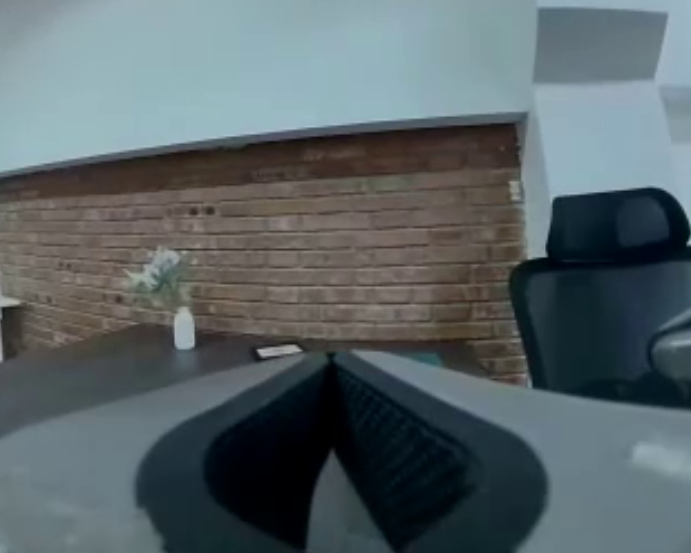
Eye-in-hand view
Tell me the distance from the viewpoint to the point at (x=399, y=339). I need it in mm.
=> 1086 millimeters from the camera.
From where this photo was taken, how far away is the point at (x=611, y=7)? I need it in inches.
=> About 21.4 inches.
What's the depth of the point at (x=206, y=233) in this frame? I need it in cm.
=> Estimated at 116.1 centimeters.
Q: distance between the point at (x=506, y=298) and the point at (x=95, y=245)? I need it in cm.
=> Close to 160.7 centimeters.
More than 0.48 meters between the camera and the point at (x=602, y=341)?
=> Yep.
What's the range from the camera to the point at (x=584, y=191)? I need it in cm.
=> 76.6 centimeters.
